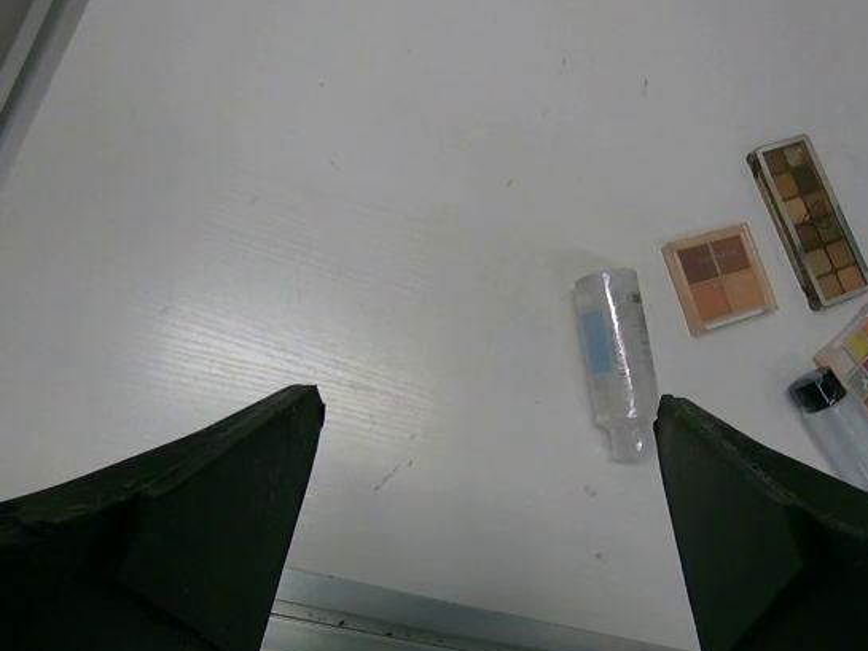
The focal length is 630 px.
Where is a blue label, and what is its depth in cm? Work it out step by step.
Location: (593, 322)
Opposite edges: (592, 311), (602, 373)
Apparent size = √((602 − 592)² + (373 − 311)²) = 63 px
True size ≈ 3.9 cm
Depth = focal length × true size / apparent size = 630 × 3.9 / 63 = 39.0 cm
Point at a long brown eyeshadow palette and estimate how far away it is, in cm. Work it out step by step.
Location: (819, 242)
Opposite edges: (774, 143), (844, 300)
Apparent size = √((844 − 774)² + (300 − 143)²) = 172 px
True size ≈ 12.9 cm
Depth = focal length × true size / apparent size = 630 × 12.9 / 172 = 47.2 cm
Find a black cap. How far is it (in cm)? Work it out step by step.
Location: (816, 392)
Opposite edges: (797, 400), (839, 380)
Apparent size = √((839 − 797)² + (400 − 380)²) = 47 px
True size ≈ 3.0 cm
Depth = focal length × true size / apparent size = 630 × 3.0 / 47 = 40.2 cm
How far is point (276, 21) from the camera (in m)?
0.41
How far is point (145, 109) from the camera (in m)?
0.39
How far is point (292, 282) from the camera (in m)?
0.39
